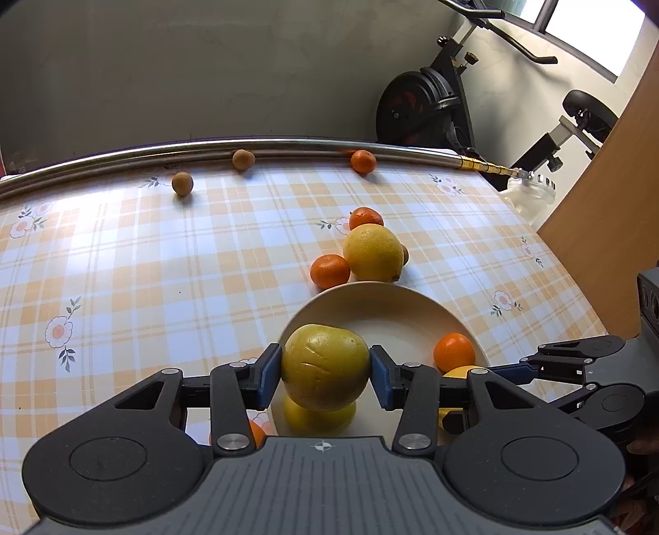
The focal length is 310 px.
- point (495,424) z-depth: 60 millimetres
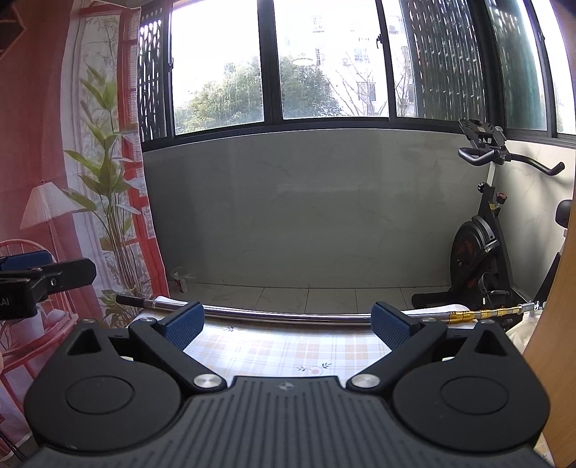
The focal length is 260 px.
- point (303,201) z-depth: 1527 millimetres
